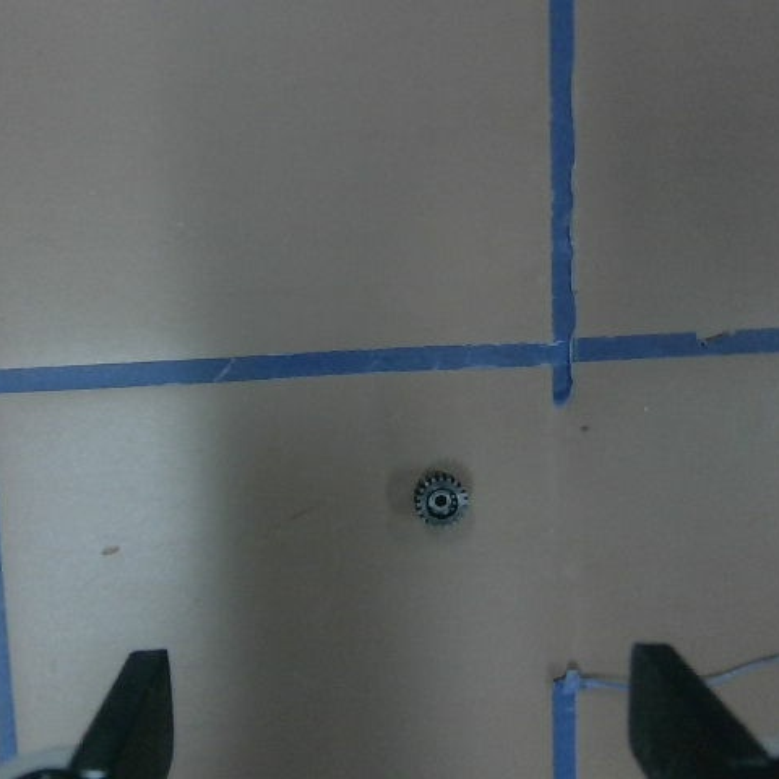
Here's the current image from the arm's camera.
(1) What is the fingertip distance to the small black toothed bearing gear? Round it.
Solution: Roughly 16 cm
